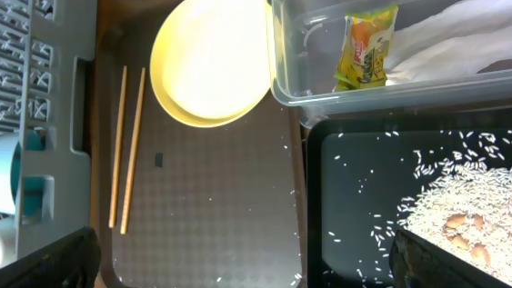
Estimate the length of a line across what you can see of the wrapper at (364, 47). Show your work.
Real size ≈ 4.2 cm
Opposite edges: (342, 44), (387, 51)
Size in the image = √((387 - 342)² + (51 - 44)²) = 46 px
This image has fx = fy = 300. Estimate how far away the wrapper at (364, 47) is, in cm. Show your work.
Distance from the camera = focal length × real size / size in the image = 300 × 4.2 / 46 = 27.4 cm
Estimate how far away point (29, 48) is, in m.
0.385
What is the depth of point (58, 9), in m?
0.428
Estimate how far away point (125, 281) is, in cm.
40.8
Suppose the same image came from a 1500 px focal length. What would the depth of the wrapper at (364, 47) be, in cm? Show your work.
Distance from the camera = focal length × real size / size in the image = 1500 × 4.2 / 46 = 137.0 cm
